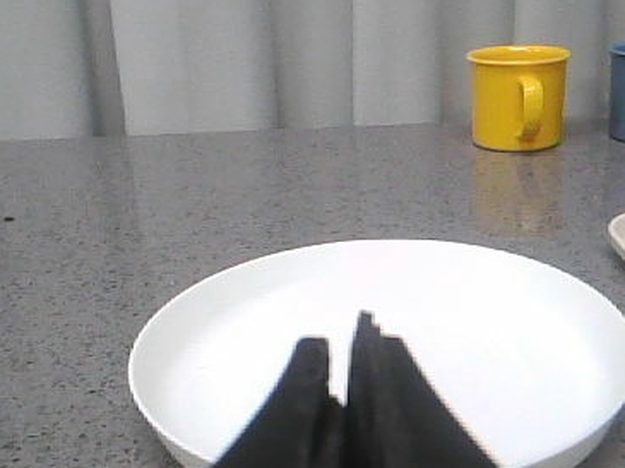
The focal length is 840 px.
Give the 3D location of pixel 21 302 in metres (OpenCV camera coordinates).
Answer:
(-0.141, 0.033, 0.418)

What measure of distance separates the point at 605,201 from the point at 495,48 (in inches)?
8.02

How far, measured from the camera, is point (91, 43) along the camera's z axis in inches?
28.18

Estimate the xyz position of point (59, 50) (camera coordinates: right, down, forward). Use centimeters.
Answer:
(-20.9, -15.2, 70.5)

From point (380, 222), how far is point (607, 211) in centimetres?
13.2

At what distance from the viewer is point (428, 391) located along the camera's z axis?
4.02 inches

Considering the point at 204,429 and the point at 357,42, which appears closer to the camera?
the point at 204,429

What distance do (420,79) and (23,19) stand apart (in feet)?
1.085

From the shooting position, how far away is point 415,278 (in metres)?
0.398

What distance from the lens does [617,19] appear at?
693 millimetres

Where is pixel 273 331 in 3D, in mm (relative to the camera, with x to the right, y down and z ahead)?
(-17, 42, 365)

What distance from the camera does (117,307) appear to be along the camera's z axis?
15.99 inches

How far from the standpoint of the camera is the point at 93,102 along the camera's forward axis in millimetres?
735

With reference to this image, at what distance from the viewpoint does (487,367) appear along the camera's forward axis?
32.5 centimetres

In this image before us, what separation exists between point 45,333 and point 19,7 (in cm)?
40.0

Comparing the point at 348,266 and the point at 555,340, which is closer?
the point at 555,340

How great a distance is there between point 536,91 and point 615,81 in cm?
8.5

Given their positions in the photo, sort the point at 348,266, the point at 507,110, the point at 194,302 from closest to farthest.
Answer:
the point at 194,302
the point at 348,266
the point at 507,110

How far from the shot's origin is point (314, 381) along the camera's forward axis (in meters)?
0.109

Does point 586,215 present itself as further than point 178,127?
No

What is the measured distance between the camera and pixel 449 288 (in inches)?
15.24

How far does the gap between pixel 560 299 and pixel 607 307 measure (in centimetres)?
2.6

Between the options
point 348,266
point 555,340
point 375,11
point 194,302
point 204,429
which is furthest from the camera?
point 375,11
